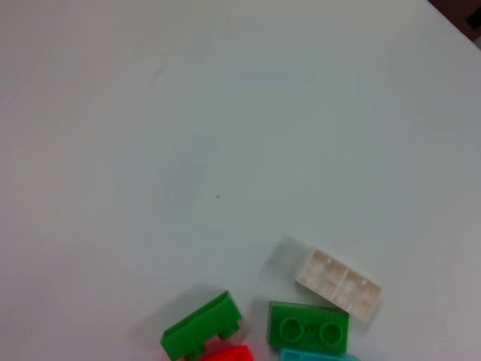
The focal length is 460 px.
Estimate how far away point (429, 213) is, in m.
0.197
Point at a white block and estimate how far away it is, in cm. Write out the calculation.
Position in the image: (339, 280)
Endpoints: (304, 263), (374, 305)
Apparent span = √((374 − 304)² + (305 − 263)²) = 82 px
True span ≈ 3.2 cm
Distance = focal length × true span ÷ apparent span = 460 × 3.2 ÷ 82 = 18.0 cm
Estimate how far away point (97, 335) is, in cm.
18.9
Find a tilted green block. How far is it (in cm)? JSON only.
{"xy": [202, 335], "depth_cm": 17.5}
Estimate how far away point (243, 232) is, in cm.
19.4
